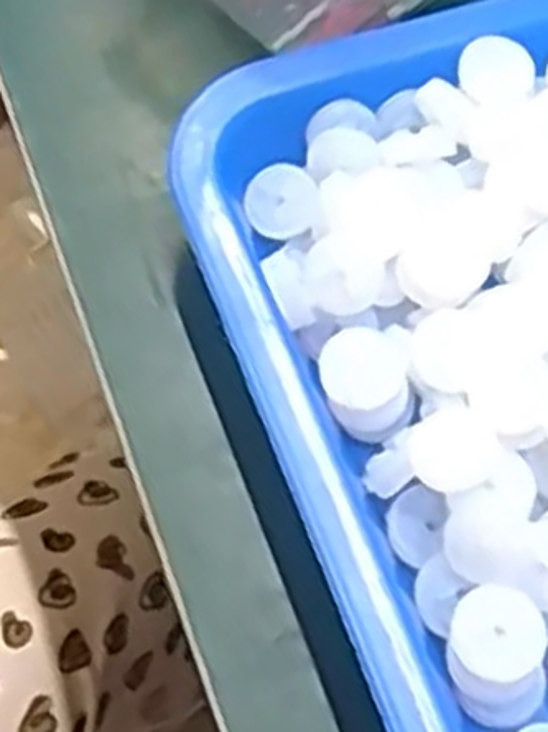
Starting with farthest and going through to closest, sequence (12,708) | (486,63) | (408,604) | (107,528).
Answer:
(107,528)
(12,708)
(486,63)
(408,604)

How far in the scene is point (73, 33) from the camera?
38.3 centimetres

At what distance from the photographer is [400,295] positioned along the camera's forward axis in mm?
313

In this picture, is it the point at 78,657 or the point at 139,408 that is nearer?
the point at 139,408

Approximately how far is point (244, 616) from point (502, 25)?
7.17 inches

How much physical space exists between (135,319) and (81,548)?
0.23 metres

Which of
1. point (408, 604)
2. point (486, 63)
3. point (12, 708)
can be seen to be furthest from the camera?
point (12, 708)

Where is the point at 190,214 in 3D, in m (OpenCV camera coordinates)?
(-0.022, -0.040, 0.309)

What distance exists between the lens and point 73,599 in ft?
1.69

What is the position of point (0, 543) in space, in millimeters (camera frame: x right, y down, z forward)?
(-120, 77, 528)

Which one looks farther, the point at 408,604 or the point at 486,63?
the point at 486,63

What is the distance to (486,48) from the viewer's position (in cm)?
33.3

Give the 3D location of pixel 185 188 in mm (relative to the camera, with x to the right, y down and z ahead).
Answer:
(-23, -47, 311)

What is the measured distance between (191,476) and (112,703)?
250 mm

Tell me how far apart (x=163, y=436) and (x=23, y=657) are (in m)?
0.22

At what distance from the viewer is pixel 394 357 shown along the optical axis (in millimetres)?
301

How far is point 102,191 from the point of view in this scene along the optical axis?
35.8cm

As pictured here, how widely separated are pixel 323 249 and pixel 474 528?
3.15 inches

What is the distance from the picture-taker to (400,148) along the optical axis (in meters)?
0.32

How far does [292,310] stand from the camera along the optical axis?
0.31 m

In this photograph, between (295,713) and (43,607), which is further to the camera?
(43,607)

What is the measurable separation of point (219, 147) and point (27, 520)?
10.48 inches

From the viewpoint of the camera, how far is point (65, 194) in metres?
0.35
